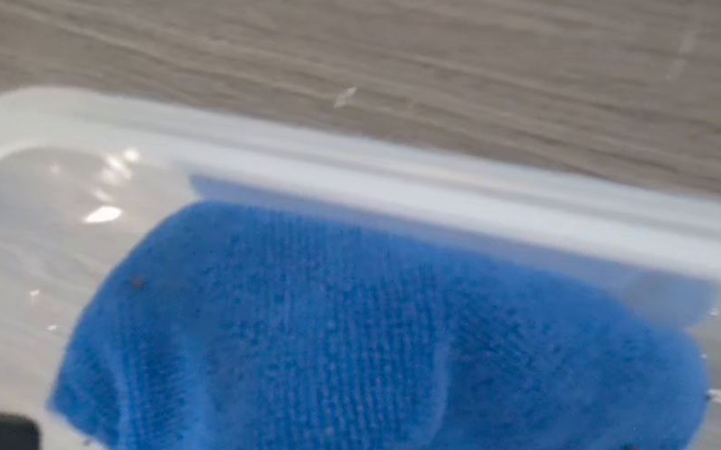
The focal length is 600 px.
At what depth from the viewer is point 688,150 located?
152 mm

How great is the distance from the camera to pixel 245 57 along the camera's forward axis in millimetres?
182

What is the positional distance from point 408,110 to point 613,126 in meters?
0.051

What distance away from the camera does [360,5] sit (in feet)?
0.579

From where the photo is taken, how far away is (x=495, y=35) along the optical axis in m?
0.167

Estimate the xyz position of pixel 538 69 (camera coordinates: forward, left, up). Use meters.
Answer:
(0.163, -0.044, 0.034)

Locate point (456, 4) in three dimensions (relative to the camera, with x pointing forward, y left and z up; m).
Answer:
(0.170, -0.024, 0.051)

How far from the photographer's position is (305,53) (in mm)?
178

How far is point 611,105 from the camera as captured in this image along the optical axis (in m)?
0.158

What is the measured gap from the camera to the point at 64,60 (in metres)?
0.196

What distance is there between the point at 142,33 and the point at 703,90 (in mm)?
152

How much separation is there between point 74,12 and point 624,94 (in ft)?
0.527

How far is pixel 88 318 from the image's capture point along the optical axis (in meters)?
0.094

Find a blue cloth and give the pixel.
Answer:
(337, 410)
